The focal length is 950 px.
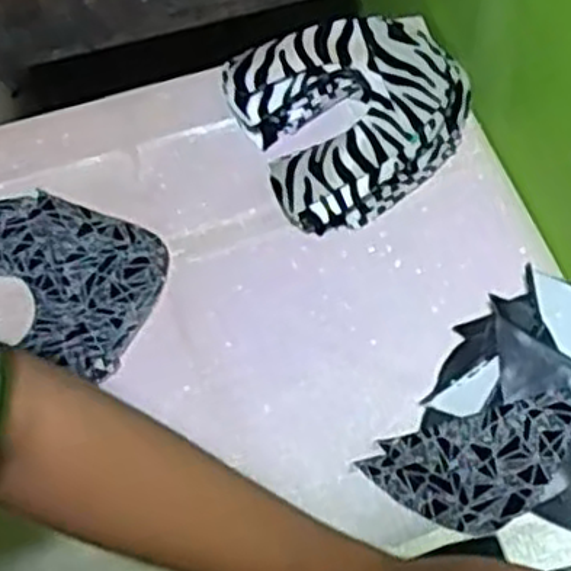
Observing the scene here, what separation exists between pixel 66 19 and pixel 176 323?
0.341m

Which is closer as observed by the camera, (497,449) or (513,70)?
(497,449)

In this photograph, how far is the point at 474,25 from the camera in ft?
2.609

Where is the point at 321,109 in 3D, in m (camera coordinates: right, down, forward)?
(0.031, -0.151, 0.806)

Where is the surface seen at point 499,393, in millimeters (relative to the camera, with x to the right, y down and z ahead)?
(150, 75, 668)

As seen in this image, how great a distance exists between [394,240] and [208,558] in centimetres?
35.6

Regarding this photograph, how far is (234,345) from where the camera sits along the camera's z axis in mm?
742

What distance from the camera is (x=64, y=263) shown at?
0.741 meters

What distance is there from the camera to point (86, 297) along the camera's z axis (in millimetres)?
729

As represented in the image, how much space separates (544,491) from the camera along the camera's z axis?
0.652m

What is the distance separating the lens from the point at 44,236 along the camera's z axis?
2.477 ft

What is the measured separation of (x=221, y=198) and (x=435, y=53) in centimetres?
21.3

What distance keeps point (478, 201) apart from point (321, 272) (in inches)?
5.57

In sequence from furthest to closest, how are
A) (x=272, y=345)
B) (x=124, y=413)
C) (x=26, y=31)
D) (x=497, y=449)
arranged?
1. (x=26, y=31)
2. (x=272, y=345)
3. (x=497, y=449)
4. (x=124, y=413)

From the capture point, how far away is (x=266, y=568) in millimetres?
484

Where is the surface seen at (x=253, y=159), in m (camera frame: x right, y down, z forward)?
(-0.026, -0.107, 0.797)

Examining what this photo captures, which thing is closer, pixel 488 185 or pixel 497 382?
pixel 497 382

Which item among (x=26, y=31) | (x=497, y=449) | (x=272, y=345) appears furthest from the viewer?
(x=26, y=31)

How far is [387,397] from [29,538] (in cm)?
25.7

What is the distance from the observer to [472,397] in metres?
0.677

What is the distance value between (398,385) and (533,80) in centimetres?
25.3

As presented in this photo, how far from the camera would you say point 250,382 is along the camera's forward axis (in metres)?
0.723

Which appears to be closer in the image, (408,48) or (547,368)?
(547,368)
